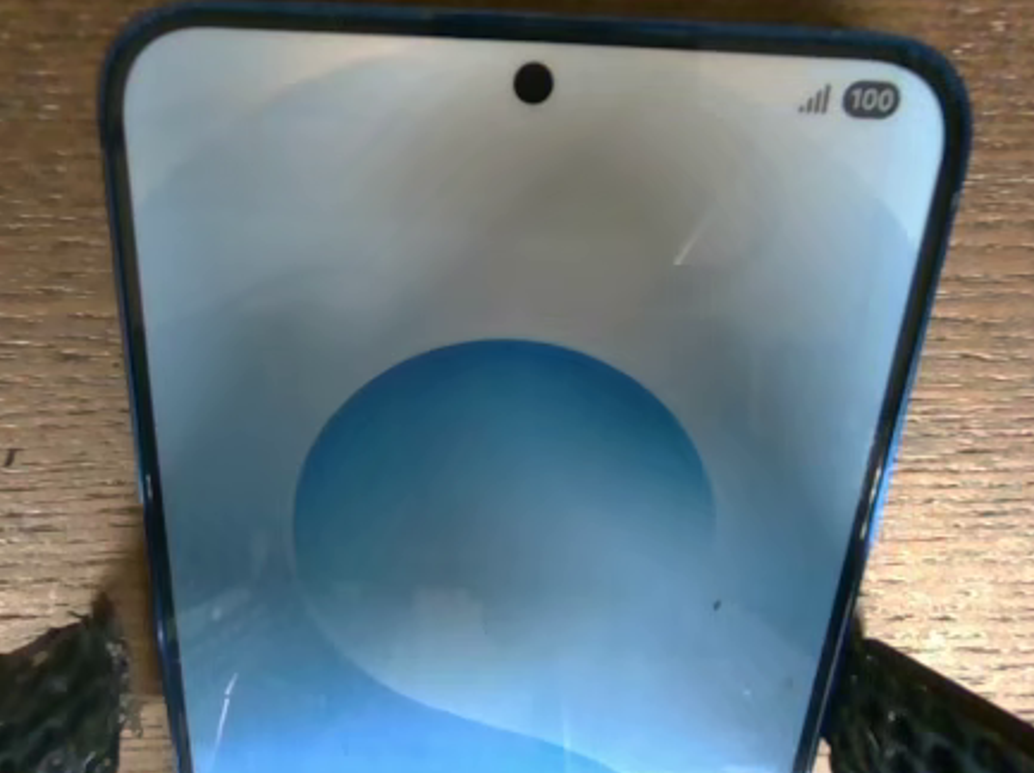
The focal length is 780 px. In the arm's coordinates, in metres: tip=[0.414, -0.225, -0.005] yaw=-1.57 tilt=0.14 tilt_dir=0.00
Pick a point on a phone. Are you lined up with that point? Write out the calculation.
Phone: pixel (440, 495)
Where the gripper would land: (479, 673)
Offset right in the image ≈ -0.004 m
Offset up in the image ≈ 0.027 m
Image right, in the arm's axes = (cos(yaw), sin(yaw)) = (cos(-1.57), sin(-1.57)) = (0.001, -1.000)
Image up, in the arm's axes = (-sin(yaw), cos(yaw)) = (1.000, 0.001)
Move = offset right · image right + offset up · image up = -0.004 · (0.001, -1.000) + 0.027 · (1.000, 0.001) = (0.027, 0.004) m
Goal = tip + move = (0.414, -0.225) + (0.027, 0.004) = (0.441, -0.221) m
Length of the move = √(0.027² + 0.004²) = 0.027 m
Lined up (within 0.02 m)? 0.027 ≥ 0.02, so no
